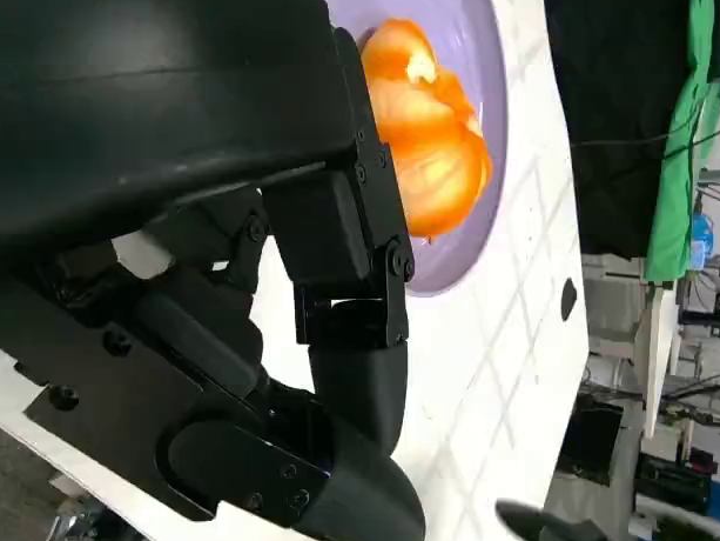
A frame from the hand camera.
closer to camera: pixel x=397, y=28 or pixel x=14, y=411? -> Pixel x=14, y=411 is closer.
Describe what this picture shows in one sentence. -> A black robotic gripper is held over a white table with a faint grid pattern, next to a light purple plate holding shiny orange food-like items, with a cluttered room in the background.
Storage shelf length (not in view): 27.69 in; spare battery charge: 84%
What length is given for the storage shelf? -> The storage shelf's length is given as 27.69 in.
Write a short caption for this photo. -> A black robot hand beside a purple plate of glossy orange items on a white table.
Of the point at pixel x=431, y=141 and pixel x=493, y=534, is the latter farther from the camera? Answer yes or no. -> Yes
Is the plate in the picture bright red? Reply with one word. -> No
